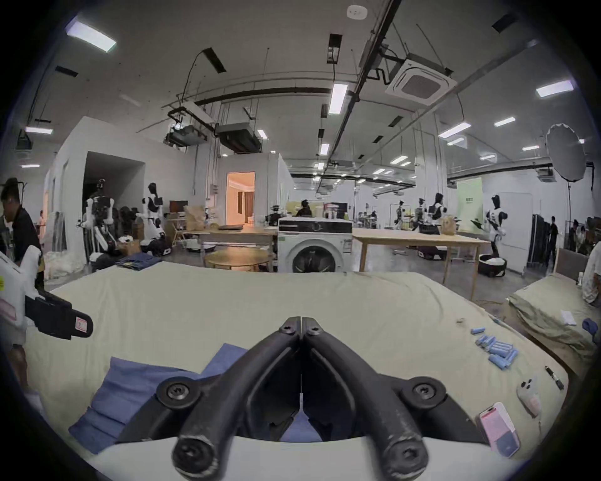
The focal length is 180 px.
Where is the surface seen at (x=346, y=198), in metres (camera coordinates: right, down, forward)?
(2.042, -1.890, 7.611)

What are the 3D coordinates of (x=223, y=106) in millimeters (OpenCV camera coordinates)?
(-2826, -4941, 4941)

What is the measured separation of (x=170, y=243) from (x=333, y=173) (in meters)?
7.34

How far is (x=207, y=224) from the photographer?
1735 millimetres

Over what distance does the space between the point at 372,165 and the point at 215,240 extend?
833.6cm

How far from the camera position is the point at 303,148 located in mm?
8166

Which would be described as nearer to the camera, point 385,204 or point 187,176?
point 187,176

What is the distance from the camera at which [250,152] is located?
5.96 m

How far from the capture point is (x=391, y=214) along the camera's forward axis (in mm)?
6762

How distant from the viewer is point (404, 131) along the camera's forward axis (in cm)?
511.0

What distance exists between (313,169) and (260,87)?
4.84m

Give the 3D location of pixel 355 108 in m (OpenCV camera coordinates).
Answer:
(2.164, -5.235, 5.572)

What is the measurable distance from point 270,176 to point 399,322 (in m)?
6.36

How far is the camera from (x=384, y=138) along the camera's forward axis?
774.2cm

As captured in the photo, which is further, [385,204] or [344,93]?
[385,204]

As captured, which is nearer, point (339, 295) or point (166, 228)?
point (339, 295)

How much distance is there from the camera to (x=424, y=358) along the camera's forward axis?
0.30 m

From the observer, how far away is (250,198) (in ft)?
22.56

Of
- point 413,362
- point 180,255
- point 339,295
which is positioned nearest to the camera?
point 413,362

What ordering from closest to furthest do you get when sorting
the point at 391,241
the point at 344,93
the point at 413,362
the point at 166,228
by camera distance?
1. the point at 413,362
2. the point at 391,241
3. the point at 344,93
4. the point at 166,228

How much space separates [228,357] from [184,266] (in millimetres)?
848

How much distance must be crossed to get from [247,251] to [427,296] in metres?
1.88

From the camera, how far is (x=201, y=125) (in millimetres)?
4747
